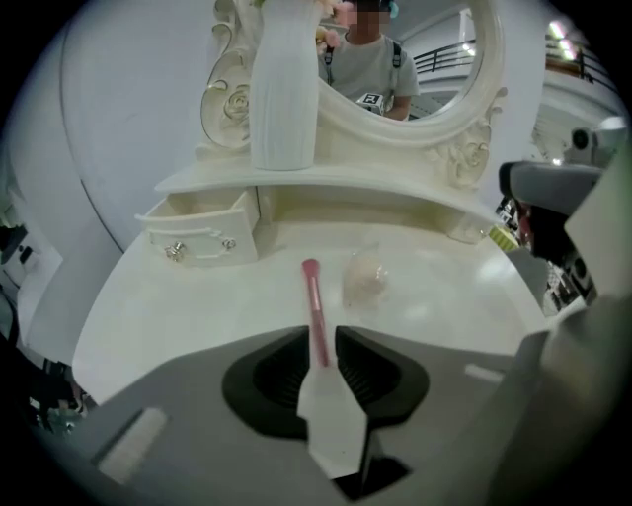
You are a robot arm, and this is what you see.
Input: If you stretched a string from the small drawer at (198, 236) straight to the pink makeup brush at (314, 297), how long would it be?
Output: 0.144 m
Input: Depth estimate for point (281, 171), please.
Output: 0.176 m
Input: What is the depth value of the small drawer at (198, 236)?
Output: 0.136 m
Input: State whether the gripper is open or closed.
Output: The gripper is closed around a slim pink handle.
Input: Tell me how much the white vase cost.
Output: I can't tell the vase's price from a photo.
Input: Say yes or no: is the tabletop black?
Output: No, it's white.
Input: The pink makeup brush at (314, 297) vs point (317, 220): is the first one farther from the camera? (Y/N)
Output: N
